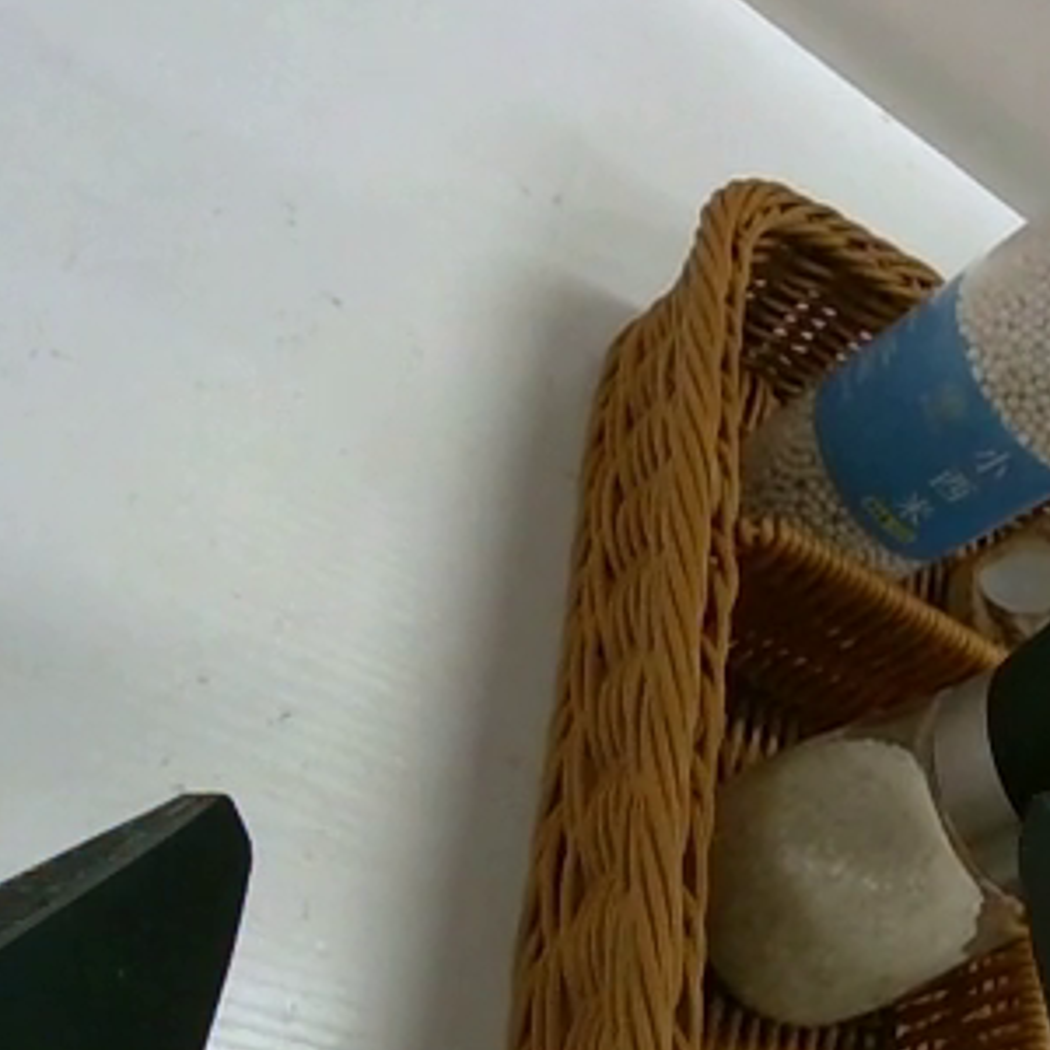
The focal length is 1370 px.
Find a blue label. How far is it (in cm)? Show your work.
Location: (925, 463)
Edges: (871, 342), (982, 533)
Apparent span = √((982 - 871)² + (533 - 342)²) = 221 px
Physical span ≈ 5.5 cm
Distance from the camera = focal length · physical span / apparent span = 1370 · 5.5 / 221 = 34.1 cm
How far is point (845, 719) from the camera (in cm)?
36.3
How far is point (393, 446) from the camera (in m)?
0.331
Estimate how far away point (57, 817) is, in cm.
24.7
